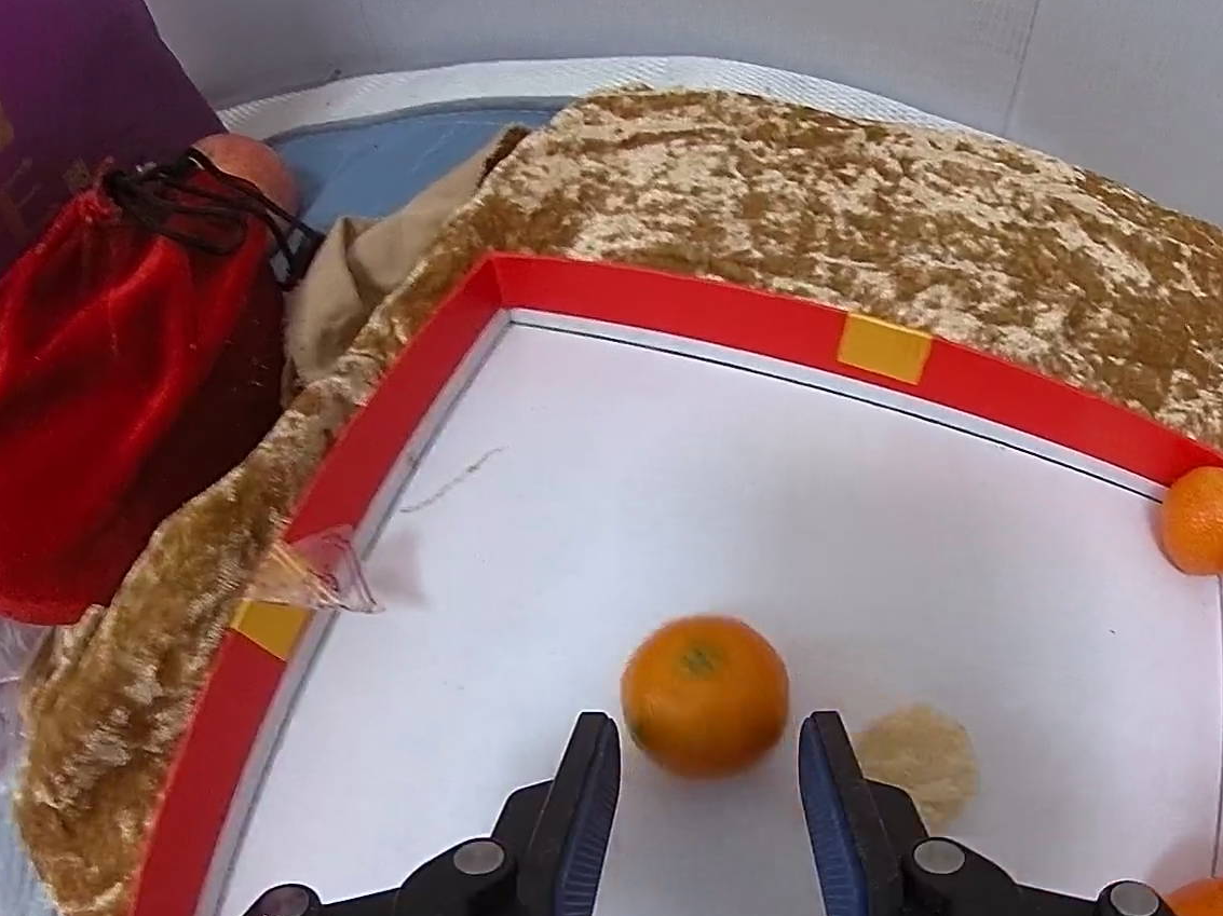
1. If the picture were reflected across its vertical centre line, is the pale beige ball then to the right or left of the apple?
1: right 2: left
2: left
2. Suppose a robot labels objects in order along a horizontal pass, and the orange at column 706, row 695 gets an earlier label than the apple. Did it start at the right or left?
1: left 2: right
2: right
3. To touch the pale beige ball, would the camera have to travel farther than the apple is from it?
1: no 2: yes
1: no
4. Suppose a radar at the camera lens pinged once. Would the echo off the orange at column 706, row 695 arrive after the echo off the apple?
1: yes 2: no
2: no
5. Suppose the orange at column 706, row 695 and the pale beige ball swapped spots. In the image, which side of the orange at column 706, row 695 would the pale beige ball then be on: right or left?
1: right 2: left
2: left
